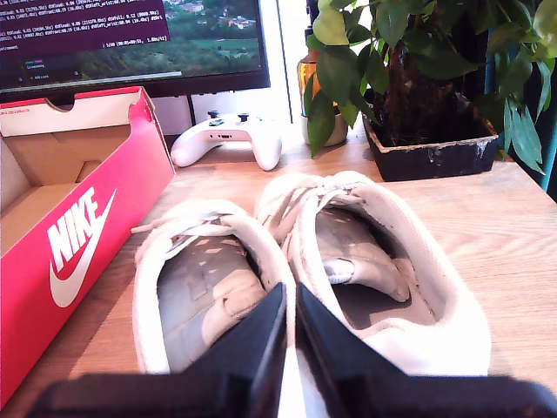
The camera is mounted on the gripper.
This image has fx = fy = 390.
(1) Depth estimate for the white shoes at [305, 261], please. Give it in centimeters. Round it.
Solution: 22 centimeters
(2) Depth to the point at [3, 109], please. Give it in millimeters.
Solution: 463 millimeters
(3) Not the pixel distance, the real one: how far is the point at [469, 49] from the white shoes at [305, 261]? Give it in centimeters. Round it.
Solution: 42 centimeters
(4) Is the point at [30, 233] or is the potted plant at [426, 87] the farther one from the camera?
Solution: The potted plant at [426, 87]
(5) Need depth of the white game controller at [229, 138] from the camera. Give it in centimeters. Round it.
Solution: 52 centimeters
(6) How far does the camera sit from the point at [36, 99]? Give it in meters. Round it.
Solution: 0.45 meters
